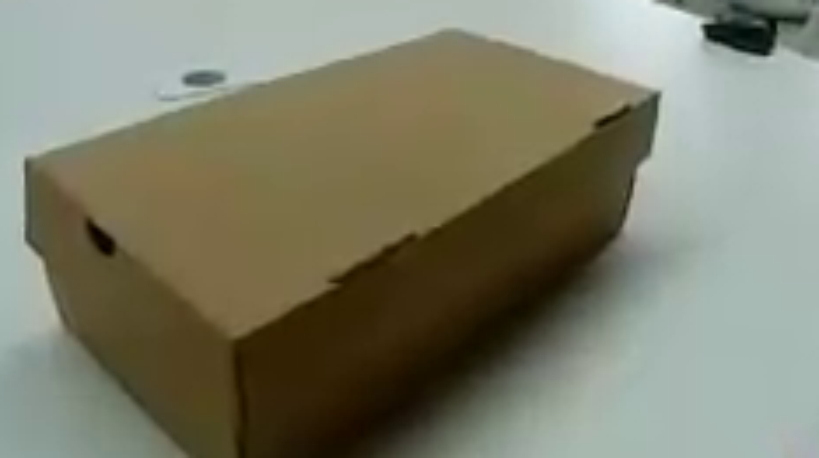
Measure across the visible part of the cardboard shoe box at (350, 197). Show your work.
True span ≈ 16.5 cm
Opposite edges: (264, 84), (468, 351)
Span in pixels = sqrt((468 - 264)^2 + (351 - 84)^2) = 336 px
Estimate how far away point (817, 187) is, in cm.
49.1
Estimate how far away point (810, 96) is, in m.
0.68
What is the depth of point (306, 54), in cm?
72.3
